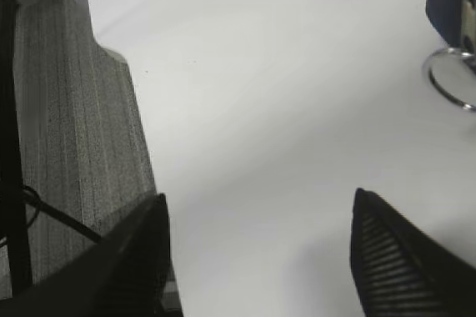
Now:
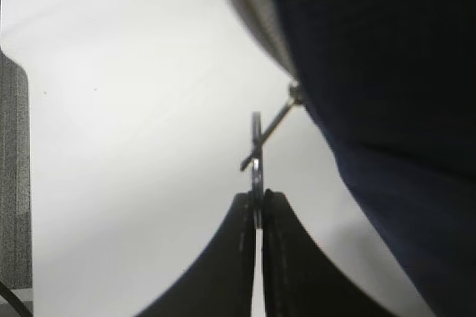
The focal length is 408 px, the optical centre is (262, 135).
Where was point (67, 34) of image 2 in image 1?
[158, 21]
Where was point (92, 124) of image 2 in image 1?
[197, 92]
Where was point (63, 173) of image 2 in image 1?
[177, 136]
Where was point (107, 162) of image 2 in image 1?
[216, 121]
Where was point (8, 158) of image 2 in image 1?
[72, 176]
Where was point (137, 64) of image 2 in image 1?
[229, 36]
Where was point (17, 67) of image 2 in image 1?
[116, 55]
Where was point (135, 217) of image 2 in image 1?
[253, 164]
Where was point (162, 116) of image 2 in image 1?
[263, 76]
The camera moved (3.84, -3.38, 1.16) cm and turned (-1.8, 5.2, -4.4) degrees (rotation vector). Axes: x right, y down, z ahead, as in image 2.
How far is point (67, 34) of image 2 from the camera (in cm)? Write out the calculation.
In image 1: (158, 21)
Lens distortion: small
Without the rotation = (158, 21) rotated by (1.8, -5.2, 4.4) degrees = (126, -6)
Disparity in x = 126 − 67 = 59 px
Pixels from centre = 126 − 262 = -136 px
Depth = (focal length × move right − pixels from centre × move ahead) ÷ disparity = (408 × 3.84 − (-136) × 1.16) ÷ 59 = (1566.72 − (-157.76)) ÷ 59 = 1724.48 ÷ 59 = 29.2 cm
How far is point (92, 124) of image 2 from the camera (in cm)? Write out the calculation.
In image 1: (197, 92)
Lens distortion: small
Without the rotation = (197, 92) rotated by (1.8, -5.2, 4.4) degrees = (162, 72)
Disparity in x = 162 − 92 = 70 px
Pixels from centre = 162 − 262 = -100 px
Depth = (focal length × move right − pixels from centre × move ahead) ÷ disparity = (408 × 3.84 − (-100) × 1.16) ÷ 70 = (1566.72 − (-116)) ÷ 70 = 1682.72 ÷ 70 = 24.0 cm
